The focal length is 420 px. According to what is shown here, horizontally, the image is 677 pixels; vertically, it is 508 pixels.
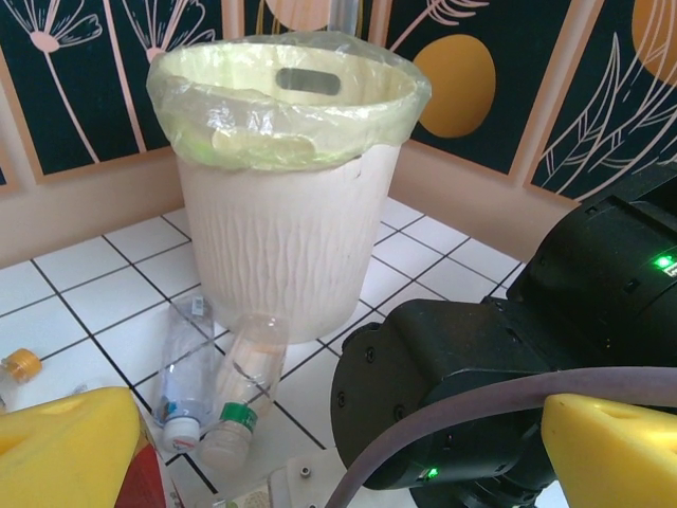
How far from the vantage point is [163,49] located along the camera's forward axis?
61.6 cm

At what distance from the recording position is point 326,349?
20.50 inches

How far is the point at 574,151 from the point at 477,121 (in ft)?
0.57

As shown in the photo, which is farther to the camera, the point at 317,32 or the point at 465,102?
the point at 465,102

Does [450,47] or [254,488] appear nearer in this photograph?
[254,488]

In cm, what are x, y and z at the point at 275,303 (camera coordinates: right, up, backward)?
(-6.8, -5.2, -46.9)

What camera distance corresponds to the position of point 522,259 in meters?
0.80

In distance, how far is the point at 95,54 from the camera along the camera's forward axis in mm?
553

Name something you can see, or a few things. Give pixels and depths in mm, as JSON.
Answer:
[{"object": "bin", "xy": [286, 180], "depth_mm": 368}]

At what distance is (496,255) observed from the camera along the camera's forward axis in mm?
735

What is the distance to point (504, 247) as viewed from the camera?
2.649 ft

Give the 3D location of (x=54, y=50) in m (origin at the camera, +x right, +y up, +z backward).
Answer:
(-0.352, 0.257, -0.517)

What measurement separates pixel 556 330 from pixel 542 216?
2.076ft

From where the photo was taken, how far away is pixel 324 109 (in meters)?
0.33

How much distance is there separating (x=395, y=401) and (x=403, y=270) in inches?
21.00

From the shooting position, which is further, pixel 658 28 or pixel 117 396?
pixel 658 28

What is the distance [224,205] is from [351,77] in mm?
259

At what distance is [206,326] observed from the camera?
488mm
